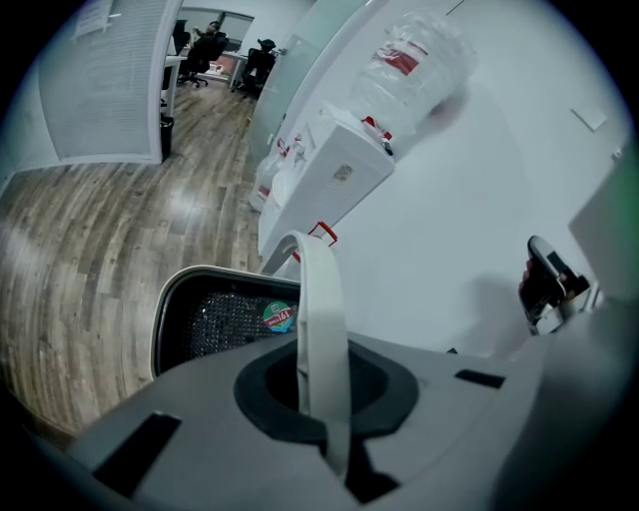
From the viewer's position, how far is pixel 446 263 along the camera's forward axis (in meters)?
0.334

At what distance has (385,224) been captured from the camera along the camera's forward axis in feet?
1.668

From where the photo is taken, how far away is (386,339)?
457 mm

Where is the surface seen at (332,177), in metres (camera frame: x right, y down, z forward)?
(0.052, -0.268, 0.478)

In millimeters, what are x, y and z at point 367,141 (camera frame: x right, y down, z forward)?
(147, -335, 367)

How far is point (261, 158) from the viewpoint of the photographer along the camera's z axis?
1.159 meters

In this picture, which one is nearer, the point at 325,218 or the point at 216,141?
the point at 325,218

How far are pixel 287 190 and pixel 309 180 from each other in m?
0.125

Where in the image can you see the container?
[225, 320]

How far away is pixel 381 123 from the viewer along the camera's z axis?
13.40 inches

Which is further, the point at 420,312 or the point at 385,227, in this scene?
the point at 385,227

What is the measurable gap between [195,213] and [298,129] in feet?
2.849

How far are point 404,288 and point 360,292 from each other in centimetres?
18.8

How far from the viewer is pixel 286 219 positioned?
63.9 cm

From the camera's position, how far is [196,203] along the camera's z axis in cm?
83.7

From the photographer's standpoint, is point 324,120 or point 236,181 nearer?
point 324,120

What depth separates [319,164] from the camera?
1.397 feet

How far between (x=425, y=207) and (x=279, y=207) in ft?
1.808
